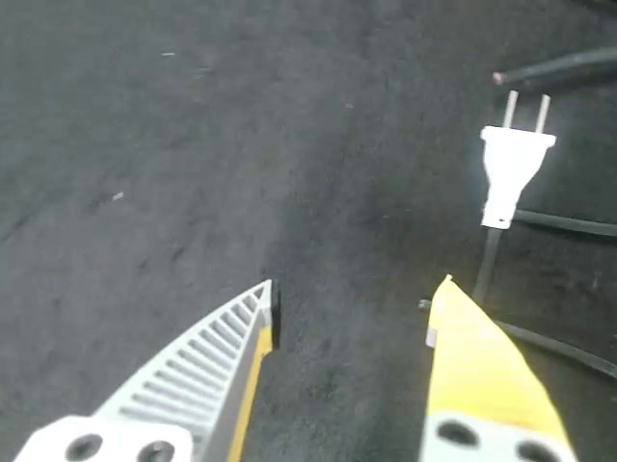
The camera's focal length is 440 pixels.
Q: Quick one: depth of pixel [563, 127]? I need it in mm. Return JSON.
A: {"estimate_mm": 175}
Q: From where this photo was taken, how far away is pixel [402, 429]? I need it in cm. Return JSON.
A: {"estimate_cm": 19.3}
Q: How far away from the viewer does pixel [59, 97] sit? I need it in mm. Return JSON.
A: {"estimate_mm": 183}
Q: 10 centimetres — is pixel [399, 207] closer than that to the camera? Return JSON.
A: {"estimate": false}
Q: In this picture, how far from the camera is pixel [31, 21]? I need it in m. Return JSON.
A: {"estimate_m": 0.180}
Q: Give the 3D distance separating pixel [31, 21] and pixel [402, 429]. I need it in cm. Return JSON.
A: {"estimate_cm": 23.3}
